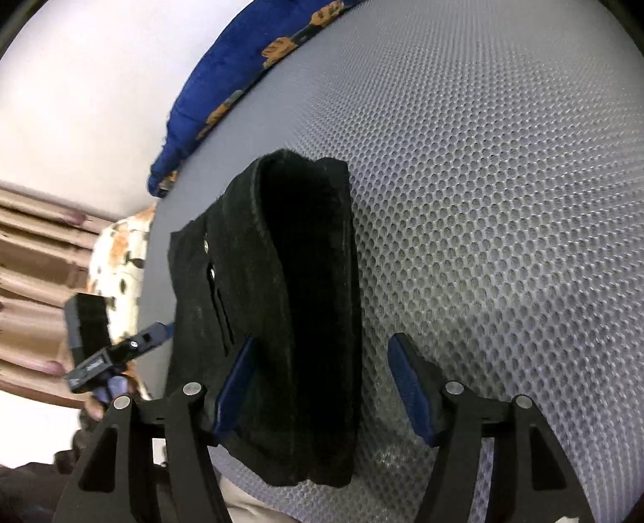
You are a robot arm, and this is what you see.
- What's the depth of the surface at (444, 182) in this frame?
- It's roughly 4.5 in from the lens.
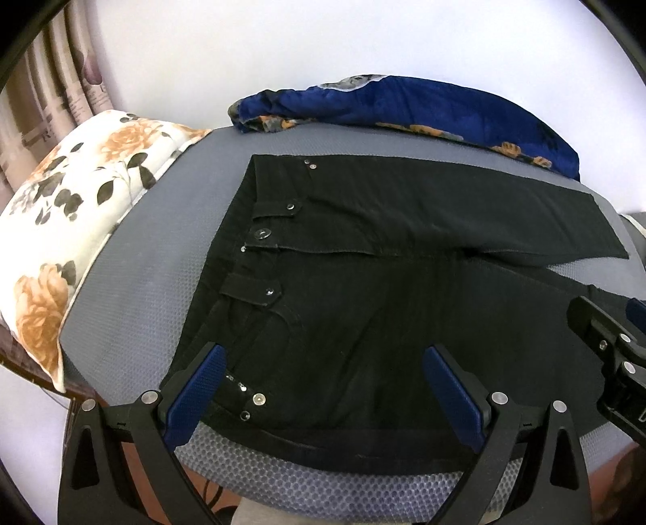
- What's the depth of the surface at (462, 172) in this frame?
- It's roughly 13.0 in from the lens.
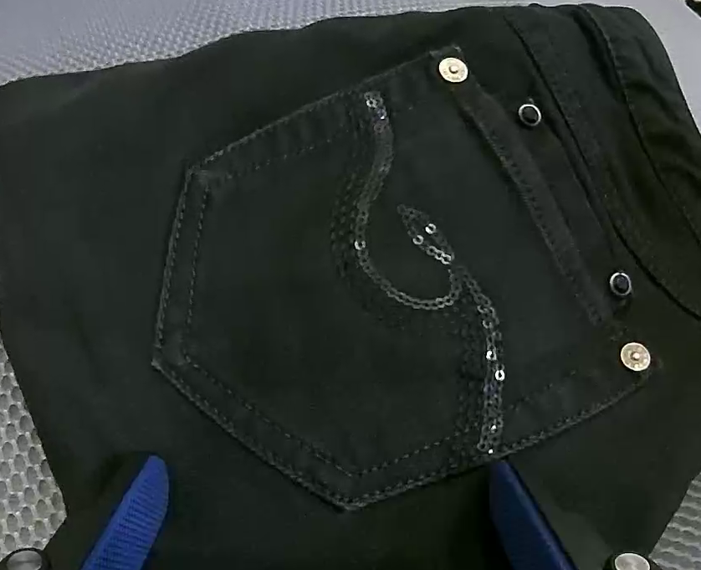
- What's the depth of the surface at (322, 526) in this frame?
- It's roughly 4.3 in from the lens.
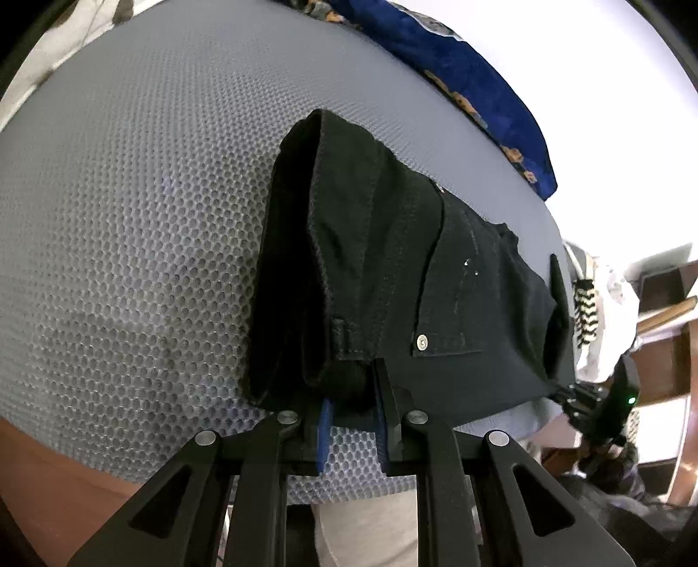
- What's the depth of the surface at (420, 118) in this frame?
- It's roughly 11.4 in from the lens.
